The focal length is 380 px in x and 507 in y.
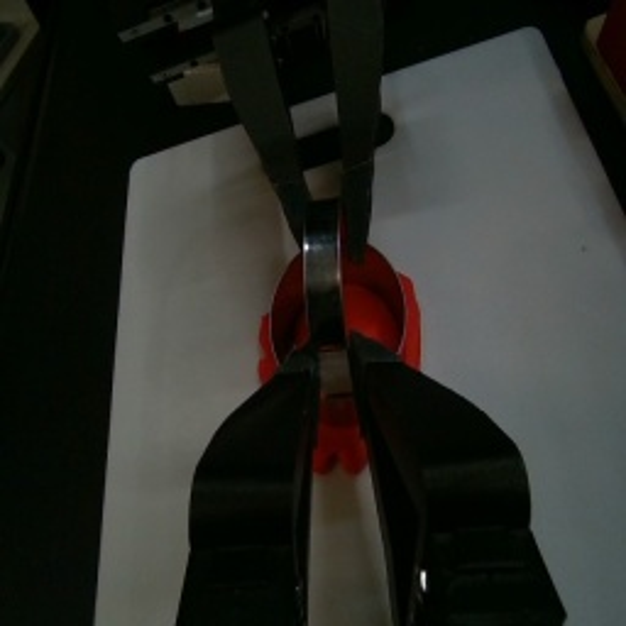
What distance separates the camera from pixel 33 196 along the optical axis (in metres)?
0.30

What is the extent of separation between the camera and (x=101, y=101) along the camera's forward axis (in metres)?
0.33

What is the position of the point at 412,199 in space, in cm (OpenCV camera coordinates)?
(5.9, -5.0, 22.1)

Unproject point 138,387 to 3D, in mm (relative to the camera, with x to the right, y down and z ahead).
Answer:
(-99, 32, 218)

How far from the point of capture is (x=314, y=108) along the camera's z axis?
0.870 feet

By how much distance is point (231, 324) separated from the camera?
218 mm

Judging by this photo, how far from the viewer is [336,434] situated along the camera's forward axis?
171 mm

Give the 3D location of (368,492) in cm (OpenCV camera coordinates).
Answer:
(2.6, 6.0, 17.1)

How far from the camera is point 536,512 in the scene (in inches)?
6.11

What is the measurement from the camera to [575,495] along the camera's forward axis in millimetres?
154

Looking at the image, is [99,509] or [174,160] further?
[174,160]

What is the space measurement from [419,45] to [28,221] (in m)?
0.31

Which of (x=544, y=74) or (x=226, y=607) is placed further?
(x=544, y=74)

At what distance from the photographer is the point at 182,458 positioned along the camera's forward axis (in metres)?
0.20

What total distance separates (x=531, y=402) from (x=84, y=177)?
0.32 metres

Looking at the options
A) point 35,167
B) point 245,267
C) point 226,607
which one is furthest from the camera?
point 35,167

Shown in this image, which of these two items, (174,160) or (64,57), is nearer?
(174,160)

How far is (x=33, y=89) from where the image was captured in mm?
356

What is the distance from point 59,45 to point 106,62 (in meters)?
0.07

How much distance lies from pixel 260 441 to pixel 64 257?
0.26 metres

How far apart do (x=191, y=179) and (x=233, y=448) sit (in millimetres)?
219

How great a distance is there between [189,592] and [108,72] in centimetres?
37.5

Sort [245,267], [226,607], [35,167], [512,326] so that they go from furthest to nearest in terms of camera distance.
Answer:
[35,167], [245,267], [512,326], [226,607]
